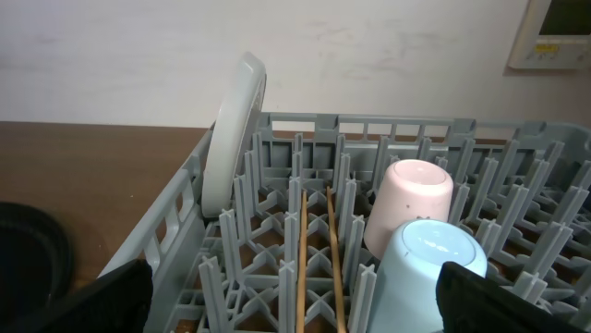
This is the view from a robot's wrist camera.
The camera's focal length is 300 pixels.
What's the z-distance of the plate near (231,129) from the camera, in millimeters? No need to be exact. ~253 millimetres
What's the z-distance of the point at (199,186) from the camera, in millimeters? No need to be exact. ~321 millimetres
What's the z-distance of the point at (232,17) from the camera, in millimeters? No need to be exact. ~539 millimetres
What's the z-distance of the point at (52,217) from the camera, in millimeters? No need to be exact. ~355 millimetres
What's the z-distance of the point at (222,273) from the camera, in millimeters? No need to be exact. ~284 millimetres
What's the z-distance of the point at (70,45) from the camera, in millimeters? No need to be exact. ~579 millimetres
